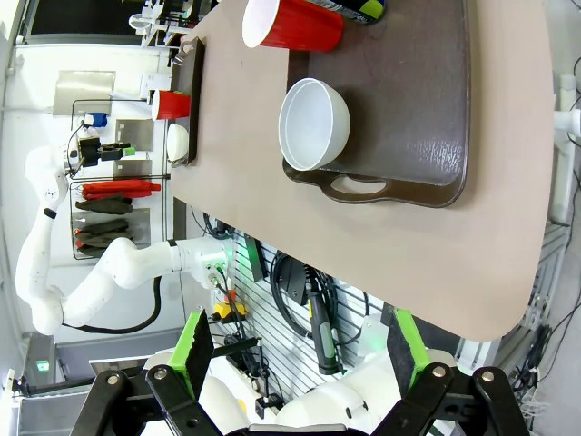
Operator: Is the spot at 455,126 farther from the camera than the spot at 355,385, or is it the other way around?
Robot: spot at 355,385
Operator: Verify: the spot at 319,83 has smaller depth from the camera than the spot at 310,68. Return a boolean.
Robot: True
Operator: Report the depth value at the spot at 140,315. Give it in centimeters.
Robot: 405.3
Operator: Of the spot at 48,373 and the spot at 510,361, which lies nearer to the camera?
Robot: spot at 510,361
Operator: Estimate how far the spot at 455,126 lies from the spot at 355,385 in the physical scene. Give it in centimeters.
Robot: 37.9
Operator: Find the real distance, not the image one, between the spot at 310,68 and the spot at 319,83. Give it in centimeters.
Robot: 11.3
